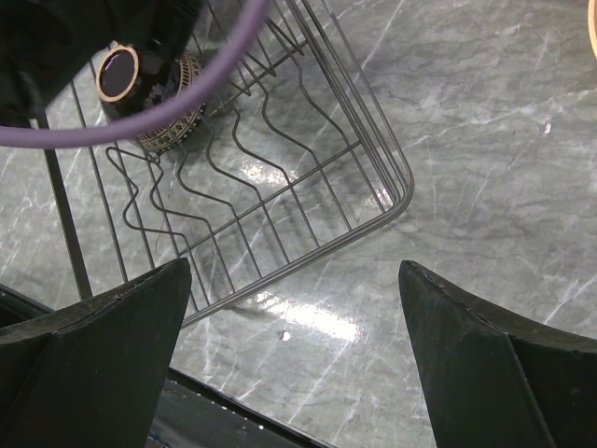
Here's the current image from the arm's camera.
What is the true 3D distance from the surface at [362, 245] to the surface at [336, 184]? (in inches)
2.3
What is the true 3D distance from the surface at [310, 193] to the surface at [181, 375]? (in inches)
8.9
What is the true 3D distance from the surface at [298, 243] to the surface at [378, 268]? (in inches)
3.0
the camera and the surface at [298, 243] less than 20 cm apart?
no
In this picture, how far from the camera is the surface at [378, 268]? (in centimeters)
30.2
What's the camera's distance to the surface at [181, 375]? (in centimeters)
37.0
